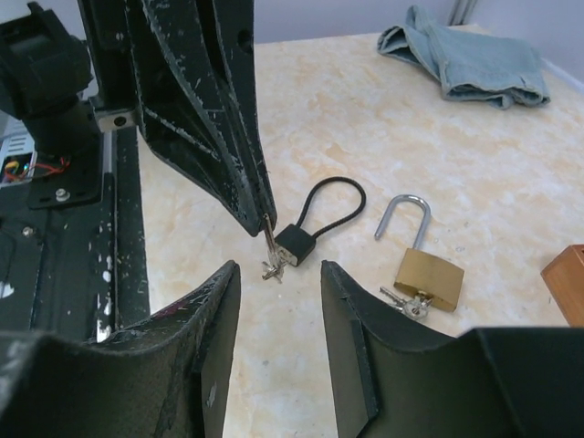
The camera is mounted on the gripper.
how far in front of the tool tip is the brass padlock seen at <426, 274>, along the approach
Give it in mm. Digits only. 94
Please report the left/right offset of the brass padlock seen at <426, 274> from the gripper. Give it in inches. 5.1 right
